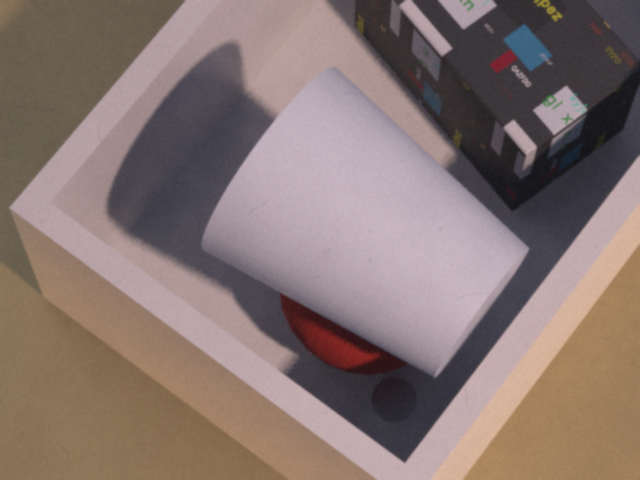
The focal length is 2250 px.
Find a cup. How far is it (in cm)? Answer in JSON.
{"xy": [364, 227], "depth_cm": 85.6}
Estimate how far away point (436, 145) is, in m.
1.034
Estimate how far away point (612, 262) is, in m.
0.963
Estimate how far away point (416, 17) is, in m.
0.974
